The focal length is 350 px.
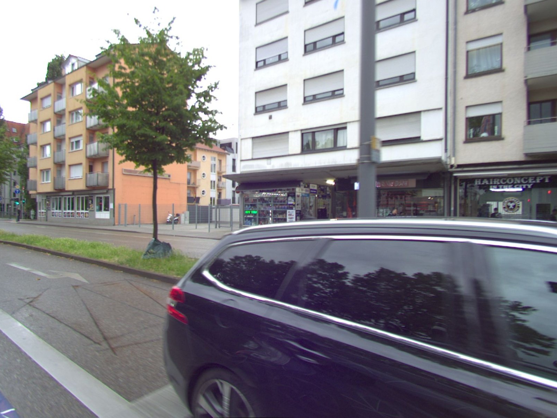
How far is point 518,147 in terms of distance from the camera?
1522 centimetres

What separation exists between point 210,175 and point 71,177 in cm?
2380

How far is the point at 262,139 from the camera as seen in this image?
901 inches

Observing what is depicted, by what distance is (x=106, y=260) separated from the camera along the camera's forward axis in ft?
31.3

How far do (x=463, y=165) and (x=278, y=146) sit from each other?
1037cm

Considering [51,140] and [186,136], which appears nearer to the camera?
[186,136]

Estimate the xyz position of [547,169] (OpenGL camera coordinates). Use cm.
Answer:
(1058, 153, -1449)

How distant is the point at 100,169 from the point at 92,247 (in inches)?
1019

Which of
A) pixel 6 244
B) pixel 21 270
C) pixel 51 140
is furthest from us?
pixel 51 140

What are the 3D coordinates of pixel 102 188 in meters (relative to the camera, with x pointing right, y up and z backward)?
(-17.95, 2.02, -34.24)

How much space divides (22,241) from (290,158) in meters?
14.5

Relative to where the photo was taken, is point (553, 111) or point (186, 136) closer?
point (186, 136)

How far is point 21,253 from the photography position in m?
12.0

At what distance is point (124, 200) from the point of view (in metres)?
34.1

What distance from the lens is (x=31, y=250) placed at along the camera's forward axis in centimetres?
1260

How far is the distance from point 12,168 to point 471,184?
23854mm

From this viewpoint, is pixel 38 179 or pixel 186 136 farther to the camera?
pixel 38 179

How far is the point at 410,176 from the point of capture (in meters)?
17.3

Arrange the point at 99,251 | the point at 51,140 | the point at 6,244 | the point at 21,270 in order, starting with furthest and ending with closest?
the point at 51,140 → the point at 6,244 → the point at 99,251 → the point at 21,270

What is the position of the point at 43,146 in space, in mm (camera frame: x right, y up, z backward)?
(-28668, 7459, -40498)

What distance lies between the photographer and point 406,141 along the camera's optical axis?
1775 cm

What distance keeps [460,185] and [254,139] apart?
12.5 meters

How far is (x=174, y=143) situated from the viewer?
30.4 ft
